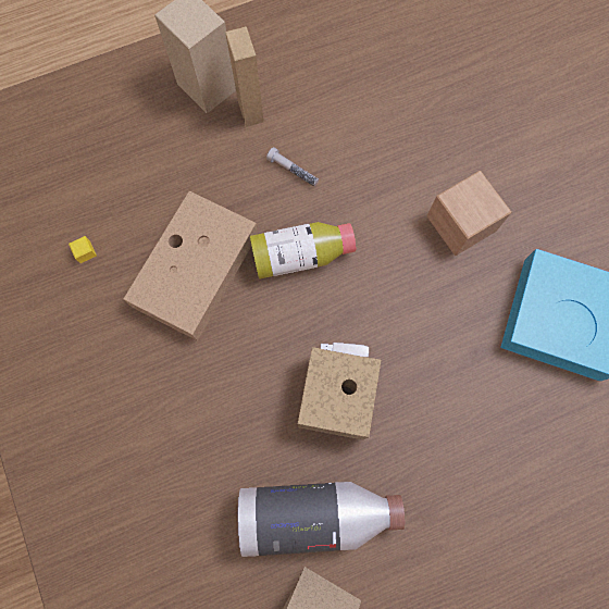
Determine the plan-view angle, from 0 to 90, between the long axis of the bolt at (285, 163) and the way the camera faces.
55°
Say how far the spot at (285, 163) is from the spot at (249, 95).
8 cm
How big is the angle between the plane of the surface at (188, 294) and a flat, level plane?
0°
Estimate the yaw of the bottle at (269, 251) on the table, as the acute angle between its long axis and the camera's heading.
78°
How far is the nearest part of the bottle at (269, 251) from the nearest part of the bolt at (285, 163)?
5 cm
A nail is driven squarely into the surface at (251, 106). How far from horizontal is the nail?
0°
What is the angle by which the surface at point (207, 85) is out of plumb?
0°
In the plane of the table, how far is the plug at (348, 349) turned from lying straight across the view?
5°
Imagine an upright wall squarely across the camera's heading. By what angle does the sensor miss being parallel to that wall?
75°
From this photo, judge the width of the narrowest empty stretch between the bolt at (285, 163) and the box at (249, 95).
4 cm
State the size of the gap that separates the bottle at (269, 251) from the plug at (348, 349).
8 cm
